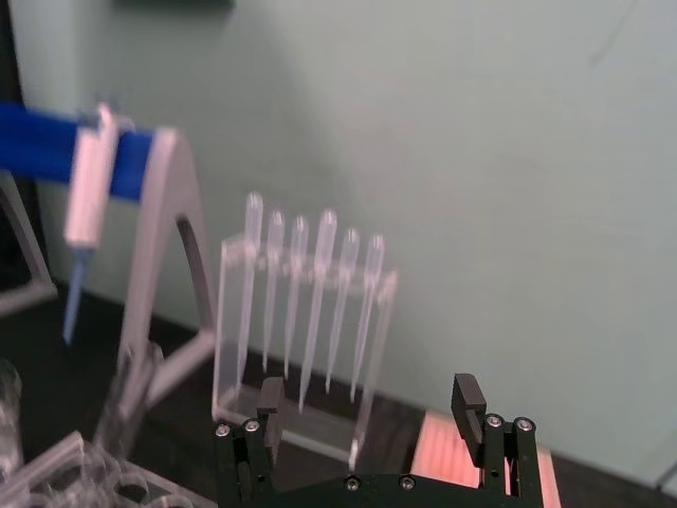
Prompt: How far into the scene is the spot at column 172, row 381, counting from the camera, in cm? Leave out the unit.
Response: 45.9

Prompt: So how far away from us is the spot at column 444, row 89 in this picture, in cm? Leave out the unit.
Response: 66.0

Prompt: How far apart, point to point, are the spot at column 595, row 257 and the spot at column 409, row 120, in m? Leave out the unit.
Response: 0.370

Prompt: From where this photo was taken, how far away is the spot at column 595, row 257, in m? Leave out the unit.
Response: 0.656

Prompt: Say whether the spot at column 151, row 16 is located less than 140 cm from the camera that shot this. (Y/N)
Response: Y

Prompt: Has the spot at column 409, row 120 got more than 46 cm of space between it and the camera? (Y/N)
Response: Y

